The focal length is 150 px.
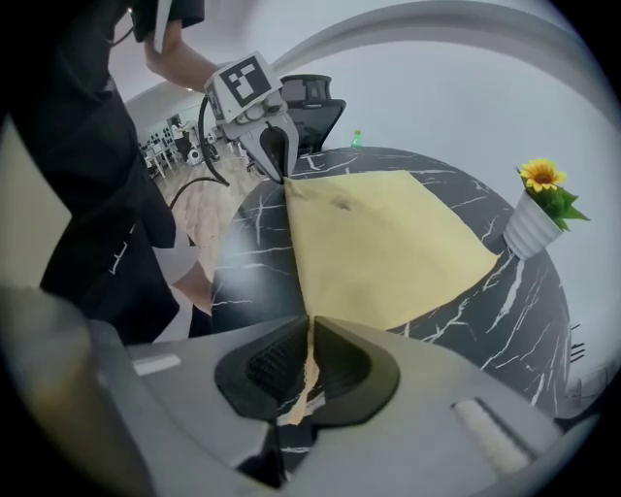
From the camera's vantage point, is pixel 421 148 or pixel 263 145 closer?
pixel 263 145

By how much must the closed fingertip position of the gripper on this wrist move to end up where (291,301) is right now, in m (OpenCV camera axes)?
(-0.014, -0.001, 0.022)

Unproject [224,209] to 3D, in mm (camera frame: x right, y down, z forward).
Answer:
(-1033, -411, 1508)

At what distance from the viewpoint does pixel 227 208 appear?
59.52 inches

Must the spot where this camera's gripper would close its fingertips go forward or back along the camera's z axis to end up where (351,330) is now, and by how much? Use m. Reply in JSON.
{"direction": "back", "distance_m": 0.027}

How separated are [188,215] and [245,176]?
1017 mm

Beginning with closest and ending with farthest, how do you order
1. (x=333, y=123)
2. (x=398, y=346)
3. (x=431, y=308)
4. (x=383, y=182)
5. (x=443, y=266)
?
(x=398, y=346), (x=431, y=308), (x=443, y=266), (x=383, y=182), (x=333, y=123)

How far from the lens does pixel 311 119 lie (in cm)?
70.5

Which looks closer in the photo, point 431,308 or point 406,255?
point 431,308

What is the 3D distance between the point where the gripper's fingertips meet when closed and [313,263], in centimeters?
5.6

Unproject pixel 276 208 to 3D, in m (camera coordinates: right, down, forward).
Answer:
(-0.060, -0.058, 0.223)

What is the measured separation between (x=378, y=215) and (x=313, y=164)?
23.0 centimetres

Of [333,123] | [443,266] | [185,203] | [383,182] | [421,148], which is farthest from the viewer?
[185,203]

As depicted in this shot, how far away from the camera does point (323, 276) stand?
0.472 ft

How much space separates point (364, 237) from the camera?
168mm

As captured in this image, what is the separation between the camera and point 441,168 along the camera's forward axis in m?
0.35

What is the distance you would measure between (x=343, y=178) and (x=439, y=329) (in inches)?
11.25

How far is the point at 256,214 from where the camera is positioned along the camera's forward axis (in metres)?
0.22

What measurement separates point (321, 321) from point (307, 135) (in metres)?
1.08

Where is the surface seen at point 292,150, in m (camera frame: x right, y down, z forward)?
(-0.037, -0.160, 0.223)

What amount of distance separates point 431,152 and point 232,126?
3.082ft

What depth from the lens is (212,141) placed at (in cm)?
347.4

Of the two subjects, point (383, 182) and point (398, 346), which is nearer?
point (398, 346)

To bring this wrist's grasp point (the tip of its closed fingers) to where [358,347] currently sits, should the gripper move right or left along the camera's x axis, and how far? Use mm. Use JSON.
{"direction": "right", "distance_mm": 29}

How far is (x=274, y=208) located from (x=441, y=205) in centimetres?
30.0

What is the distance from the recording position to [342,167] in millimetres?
317

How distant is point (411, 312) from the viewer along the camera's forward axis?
0.11 metres
